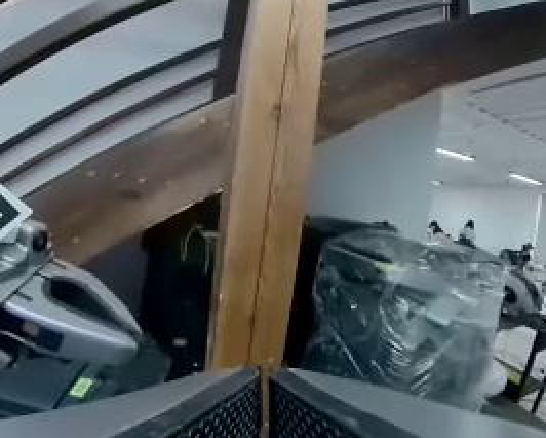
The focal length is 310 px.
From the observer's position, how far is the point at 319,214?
2.119 m

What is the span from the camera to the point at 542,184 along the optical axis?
3.944 meters

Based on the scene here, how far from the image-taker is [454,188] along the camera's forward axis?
4.383 meters

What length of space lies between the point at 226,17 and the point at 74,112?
1171mm

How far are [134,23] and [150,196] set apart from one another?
1740mm

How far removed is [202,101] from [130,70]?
1.673 feet

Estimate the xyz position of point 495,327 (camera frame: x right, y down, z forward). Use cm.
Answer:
(89.4, 43.7, 105.9)

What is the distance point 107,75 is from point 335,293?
72.77 inches

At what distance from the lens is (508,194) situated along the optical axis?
4444 millimetres

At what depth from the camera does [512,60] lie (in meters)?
0.938

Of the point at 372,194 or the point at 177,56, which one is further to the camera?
the point at 372,194

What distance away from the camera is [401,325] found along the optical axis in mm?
909

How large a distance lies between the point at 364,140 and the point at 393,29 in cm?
103.6

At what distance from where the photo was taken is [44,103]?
1614 mm

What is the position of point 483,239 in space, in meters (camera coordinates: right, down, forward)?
(3.349, 0.331, 4.406)

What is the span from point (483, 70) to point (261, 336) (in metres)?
1.100

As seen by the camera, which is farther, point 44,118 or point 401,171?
point 401,171

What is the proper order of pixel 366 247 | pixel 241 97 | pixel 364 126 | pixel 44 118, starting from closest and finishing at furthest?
pixel 241 97, pixel 366 247, pixel 44 118, pixel 364 126

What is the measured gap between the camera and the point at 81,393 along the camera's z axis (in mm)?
563

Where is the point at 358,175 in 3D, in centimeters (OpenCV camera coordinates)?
(62.0, -31.3, 220.0)

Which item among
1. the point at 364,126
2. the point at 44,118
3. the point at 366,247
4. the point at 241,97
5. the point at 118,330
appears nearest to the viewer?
the point at 118,330

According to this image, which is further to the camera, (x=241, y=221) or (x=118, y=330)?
(x=241, y=221)

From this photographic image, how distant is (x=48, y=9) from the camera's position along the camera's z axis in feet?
5.024
